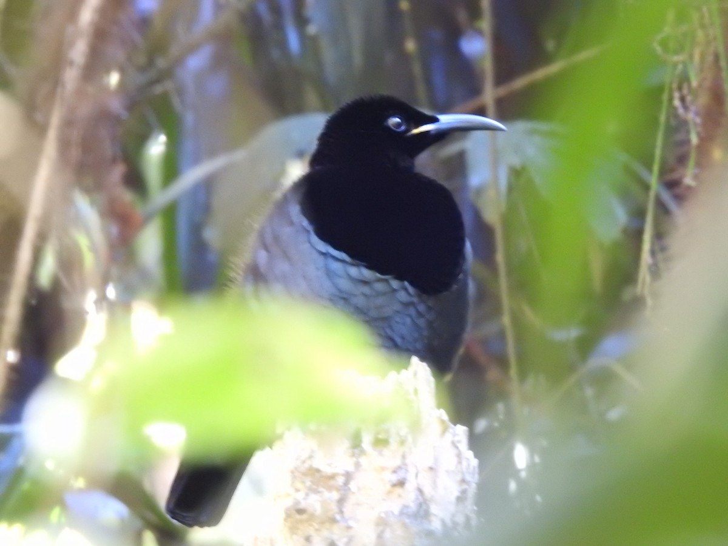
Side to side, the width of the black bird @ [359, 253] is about 0.10 m.
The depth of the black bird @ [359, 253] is 0.57 m.
